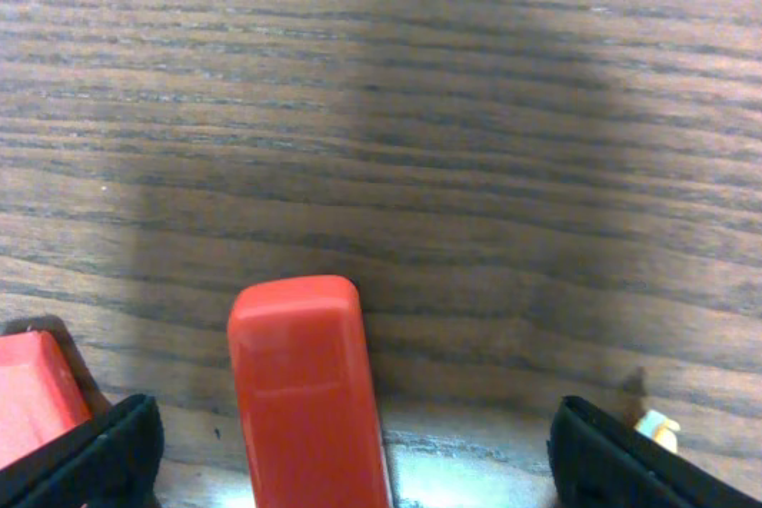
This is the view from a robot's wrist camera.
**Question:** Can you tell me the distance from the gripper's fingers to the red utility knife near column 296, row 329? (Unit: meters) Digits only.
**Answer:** 0.039

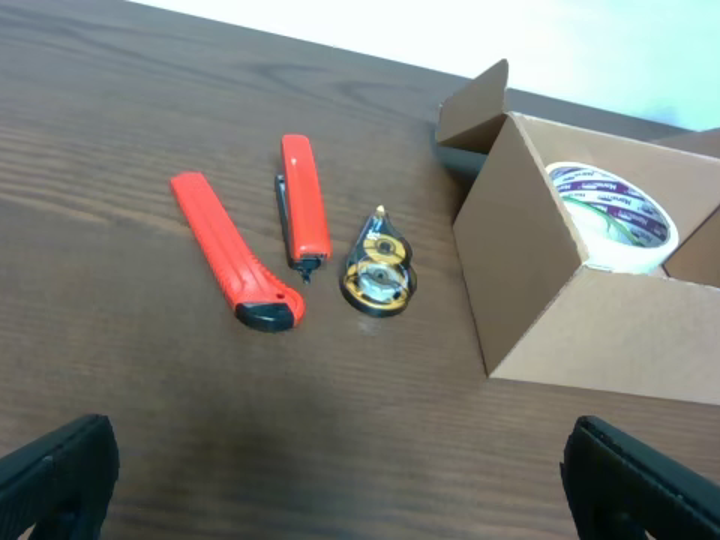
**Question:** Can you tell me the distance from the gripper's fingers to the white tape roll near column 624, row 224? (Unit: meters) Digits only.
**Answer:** 0.296

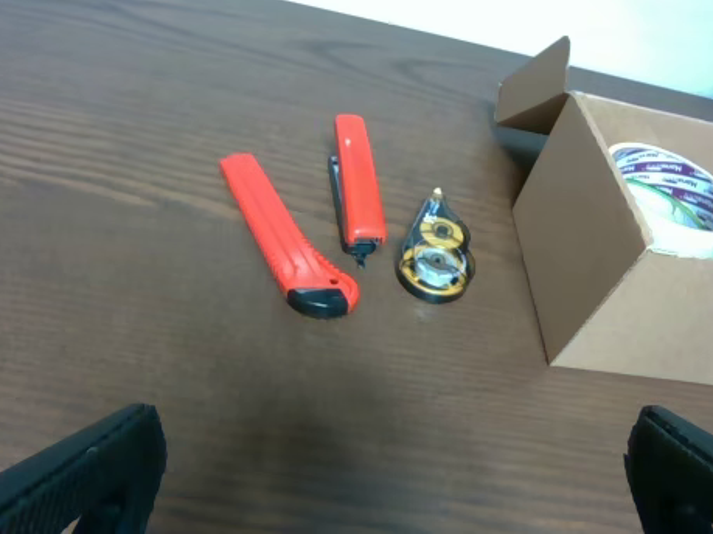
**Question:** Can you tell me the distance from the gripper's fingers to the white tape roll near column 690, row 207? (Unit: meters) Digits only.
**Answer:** 0.284

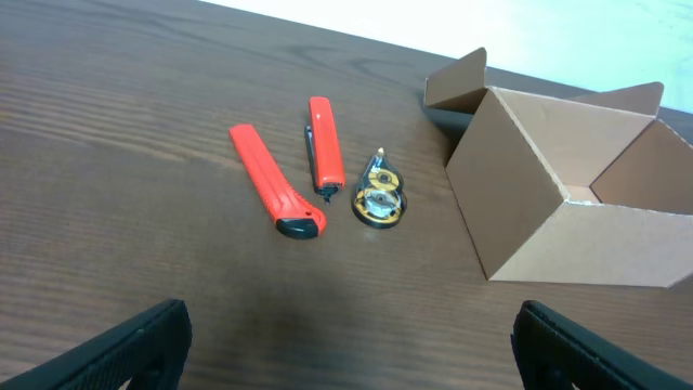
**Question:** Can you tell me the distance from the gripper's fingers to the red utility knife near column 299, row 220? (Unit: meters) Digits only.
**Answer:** 0.174

